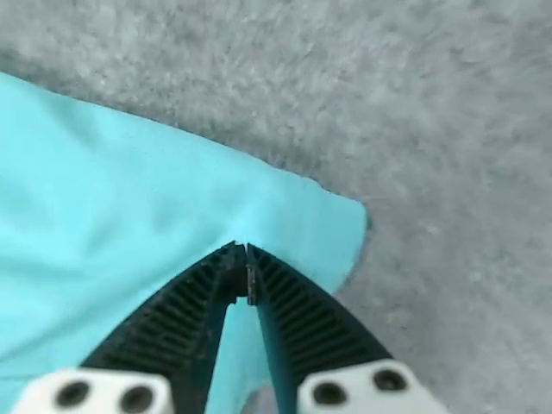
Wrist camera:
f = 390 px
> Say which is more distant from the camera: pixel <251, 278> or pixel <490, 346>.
I'd go with pixel <490, 346>.
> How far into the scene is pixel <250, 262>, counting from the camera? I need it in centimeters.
The depth is 12.1cm.
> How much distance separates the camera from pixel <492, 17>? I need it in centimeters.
The depth is 13.8cm.
